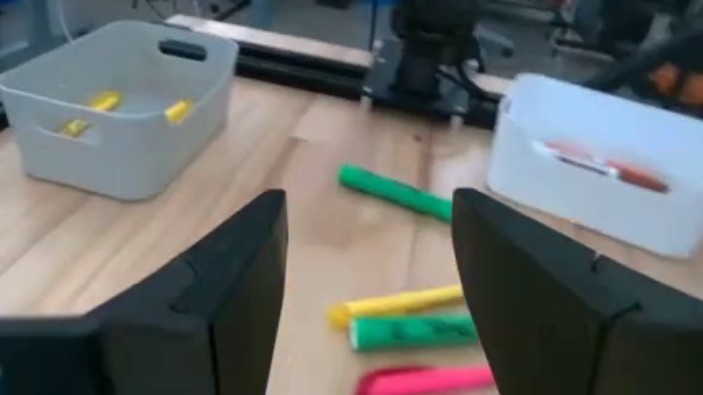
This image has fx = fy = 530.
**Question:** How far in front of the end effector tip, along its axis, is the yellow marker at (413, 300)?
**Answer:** 7.8 inches

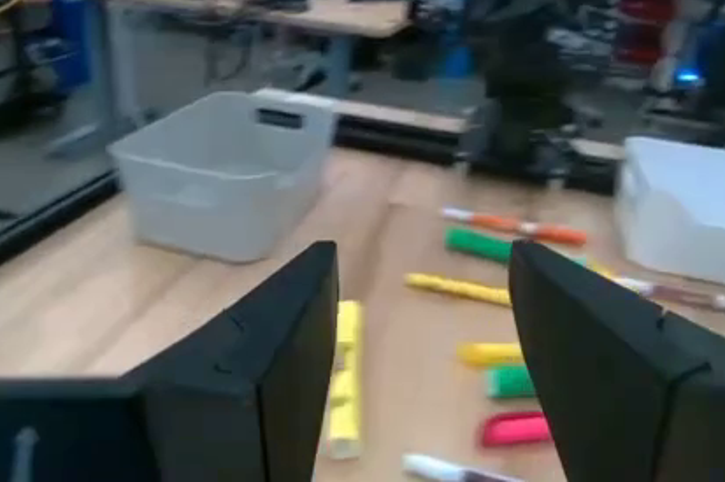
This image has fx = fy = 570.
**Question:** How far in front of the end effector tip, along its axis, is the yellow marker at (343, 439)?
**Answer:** 5.4 inches

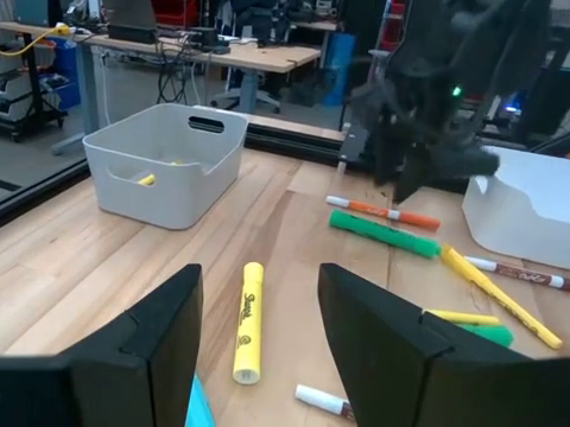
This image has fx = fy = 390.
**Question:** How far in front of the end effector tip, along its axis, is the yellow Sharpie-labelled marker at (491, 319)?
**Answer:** 7.1 inches

